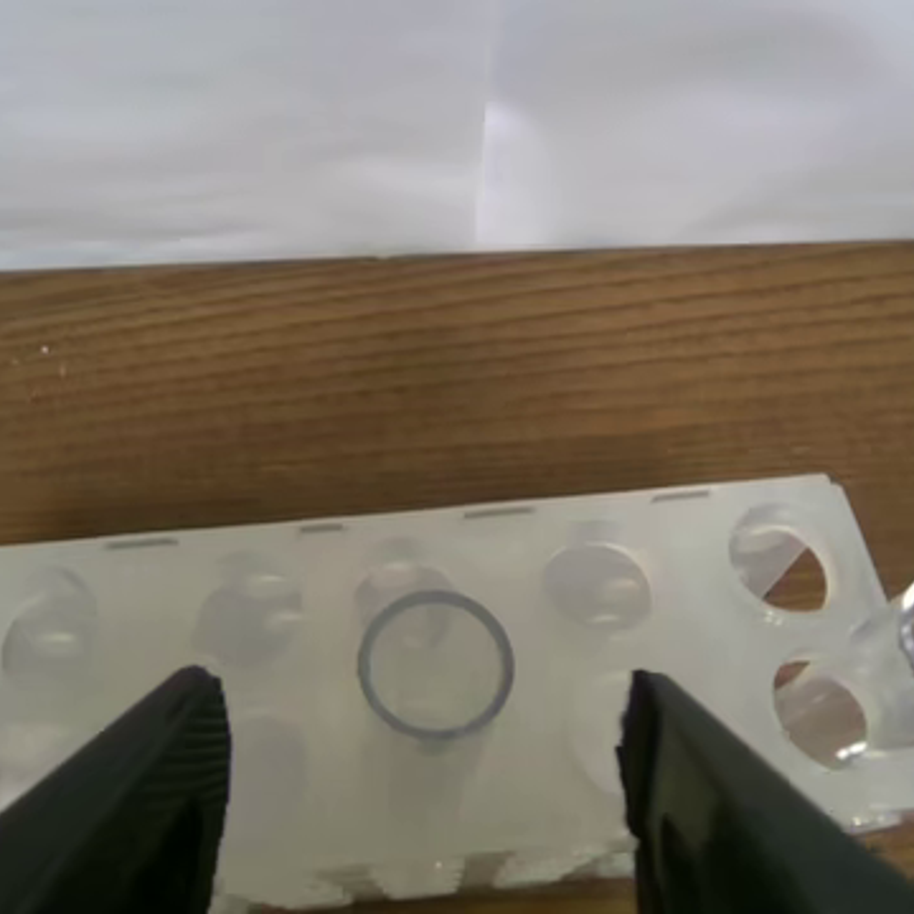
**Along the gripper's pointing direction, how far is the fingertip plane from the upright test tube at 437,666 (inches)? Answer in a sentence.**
The gripper's remaining advance to be level with the upright test tube at 437,666 is 1.1 in.

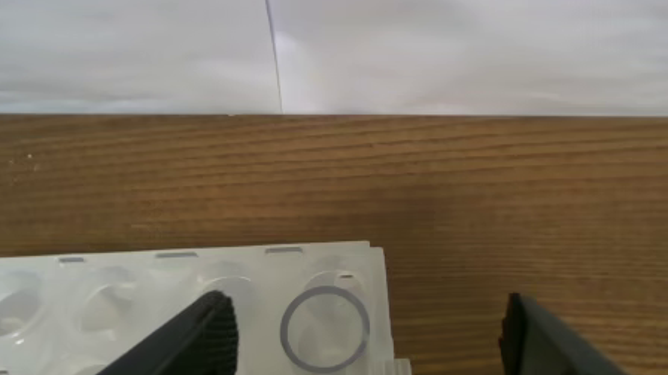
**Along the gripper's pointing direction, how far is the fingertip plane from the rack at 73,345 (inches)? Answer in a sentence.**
The gripper's remaining advance to be level with the rack at 73,345 is 0.7 in.

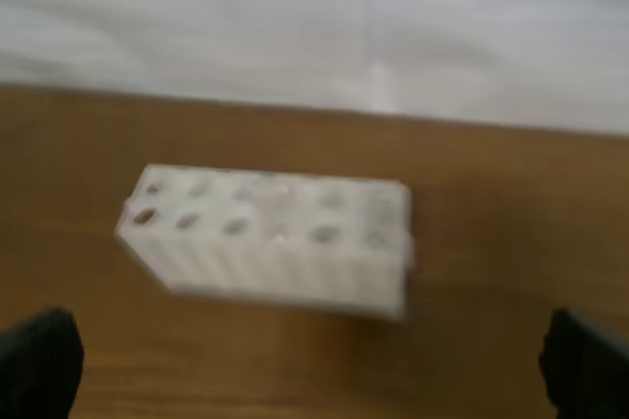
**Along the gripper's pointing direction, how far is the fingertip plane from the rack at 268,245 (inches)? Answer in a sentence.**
The gripper's remaining advance to be level with the rack at 268,245 is 6.6 in.

